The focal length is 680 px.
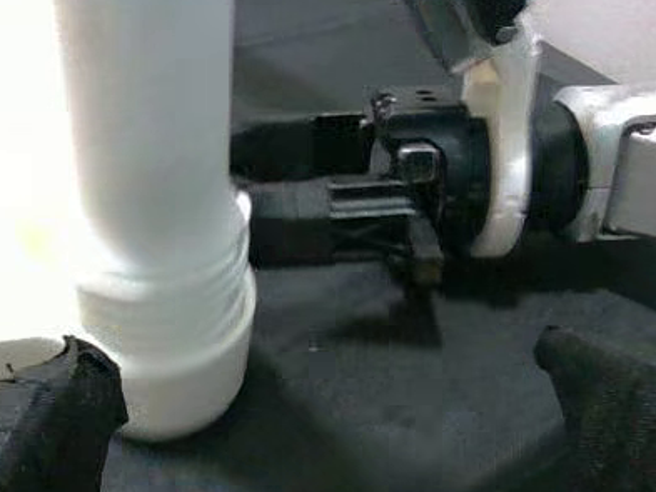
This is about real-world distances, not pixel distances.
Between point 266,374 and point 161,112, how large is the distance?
0.360 feet

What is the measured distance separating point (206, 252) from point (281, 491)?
7.6 centimetres

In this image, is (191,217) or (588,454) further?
(191,217)

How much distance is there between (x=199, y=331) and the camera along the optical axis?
18.2 cm

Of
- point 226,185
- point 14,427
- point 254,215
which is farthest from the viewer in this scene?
point 254,215

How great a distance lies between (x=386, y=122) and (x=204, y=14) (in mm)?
121

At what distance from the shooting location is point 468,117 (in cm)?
25.0

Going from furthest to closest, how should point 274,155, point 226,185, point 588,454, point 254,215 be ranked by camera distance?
1. point 274,155
2. point 254,215
3. point 226,185
4. point 588,454

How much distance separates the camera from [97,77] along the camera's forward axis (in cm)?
14.0

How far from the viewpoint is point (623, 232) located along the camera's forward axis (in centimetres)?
26.8

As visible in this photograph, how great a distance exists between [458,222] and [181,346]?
0.12 metres

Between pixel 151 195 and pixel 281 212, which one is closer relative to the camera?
pixel 151 195

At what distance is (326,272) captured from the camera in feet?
0.88

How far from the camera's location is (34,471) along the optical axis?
0.224 feet

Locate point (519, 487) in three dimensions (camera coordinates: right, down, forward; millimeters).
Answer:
(62, 79, 218)

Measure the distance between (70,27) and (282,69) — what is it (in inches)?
9.79

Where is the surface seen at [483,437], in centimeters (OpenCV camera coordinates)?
(5.0, 6.3, 22.0)

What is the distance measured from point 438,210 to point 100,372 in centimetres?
17.2

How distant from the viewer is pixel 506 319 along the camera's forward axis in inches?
10.33

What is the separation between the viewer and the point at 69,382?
8.2cm

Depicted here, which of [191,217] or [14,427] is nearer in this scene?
[14,427]

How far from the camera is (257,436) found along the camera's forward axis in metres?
0.21

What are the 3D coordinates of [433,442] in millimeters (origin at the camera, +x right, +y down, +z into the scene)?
(34, 64, 217)
